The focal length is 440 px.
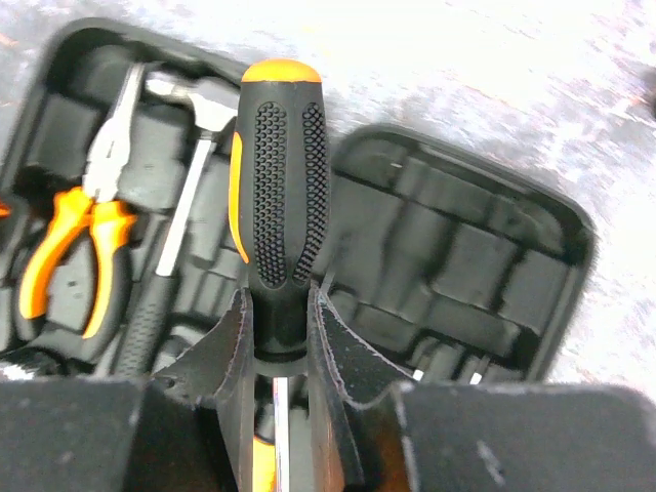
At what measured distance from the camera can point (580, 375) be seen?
0.27 metres

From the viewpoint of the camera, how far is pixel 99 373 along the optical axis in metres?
0.24

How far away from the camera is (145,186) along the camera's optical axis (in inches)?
8.79

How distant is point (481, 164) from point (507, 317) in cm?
8.1

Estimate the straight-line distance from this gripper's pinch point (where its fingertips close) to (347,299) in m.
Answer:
0.09

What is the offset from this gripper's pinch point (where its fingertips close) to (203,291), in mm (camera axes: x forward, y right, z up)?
(94, -55, -8)

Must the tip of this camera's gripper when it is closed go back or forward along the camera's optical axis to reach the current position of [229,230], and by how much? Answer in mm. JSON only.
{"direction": "forward", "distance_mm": 82}

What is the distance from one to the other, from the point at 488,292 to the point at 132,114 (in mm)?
208

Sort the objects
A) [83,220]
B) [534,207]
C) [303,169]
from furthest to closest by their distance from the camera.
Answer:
[534,207], [83,220], [303,169]

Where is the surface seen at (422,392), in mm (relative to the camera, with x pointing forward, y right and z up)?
(34, 7, -11)

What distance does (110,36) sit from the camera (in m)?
0.21

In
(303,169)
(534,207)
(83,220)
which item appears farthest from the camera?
(534,207)

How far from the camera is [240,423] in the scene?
0.206 feet

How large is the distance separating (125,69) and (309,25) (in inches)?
4.00

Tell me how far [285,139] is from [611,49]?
0.716 ft

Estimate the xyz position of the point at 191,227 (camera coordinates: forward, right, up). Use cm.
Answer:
(22.8, -7.2, 1.0)

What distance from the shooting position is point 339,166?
24.2cm

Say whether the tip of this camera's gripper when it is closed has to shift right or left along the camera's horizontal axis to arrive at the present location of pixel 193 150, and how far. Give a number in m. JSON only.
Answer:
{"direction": "left", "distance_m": 0.055}

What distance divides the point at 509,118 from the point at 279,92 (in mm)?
174

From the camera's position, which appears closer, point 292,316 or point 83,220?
point 292,316

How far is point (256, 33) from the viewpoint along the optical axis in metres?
0.24

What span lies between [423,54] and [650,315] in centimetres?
19.7

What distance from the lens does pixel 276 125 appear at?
0.405ft

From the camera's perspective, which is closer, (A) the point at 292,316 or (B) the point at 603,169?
(A) the point at 292,316

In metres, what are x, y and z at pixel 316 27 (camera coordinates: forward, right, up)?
(0.242, -0.007, 0.120)

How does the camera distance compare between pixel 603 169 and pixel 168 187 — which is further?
pixel 603 169

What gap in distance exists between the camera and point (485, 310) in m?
0.24
